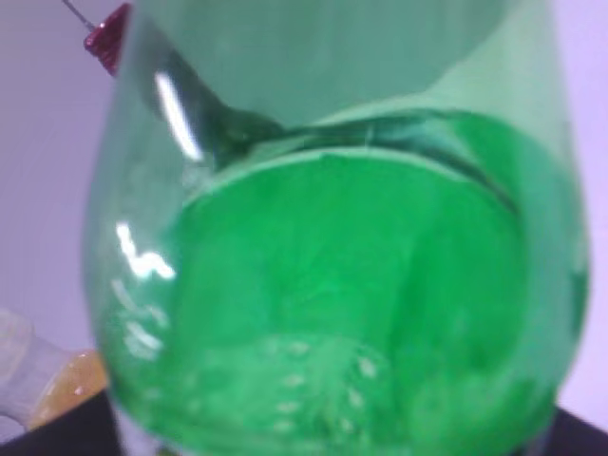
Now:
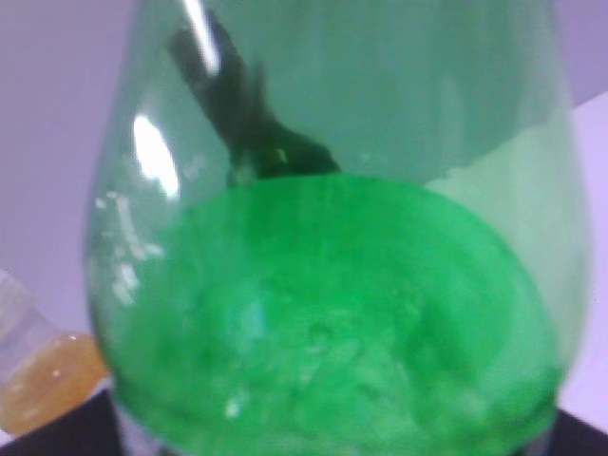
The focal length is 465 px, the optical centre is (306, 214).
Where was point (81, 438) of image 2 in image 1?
on the gripper
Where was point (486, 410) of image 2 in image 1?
on the gripper
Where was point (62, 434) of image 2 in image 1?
on the gripper
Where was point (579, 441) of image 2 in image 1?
on the gripper
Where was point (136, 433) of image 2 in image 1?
on the gripper
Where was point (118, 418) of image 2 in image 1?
on the gripper
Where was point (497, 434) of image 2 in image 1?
on the gripper
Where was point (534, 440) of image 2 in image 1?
on the gripper
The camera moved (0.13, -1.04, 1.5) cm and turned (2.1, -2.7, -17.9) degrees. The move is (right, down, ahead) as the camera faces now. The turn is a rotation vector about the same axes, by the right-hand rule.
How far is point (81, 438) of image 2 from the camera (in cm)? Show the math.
Match in image 1: it moves with the camera, so can't triangulate
Depth by eye ≈ 6.4 cm
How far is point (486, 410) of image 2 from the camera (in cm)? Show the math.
Match in image 1: it moves with the camera, so can't triangulate
Depth by eye ≈ 7.5 cm
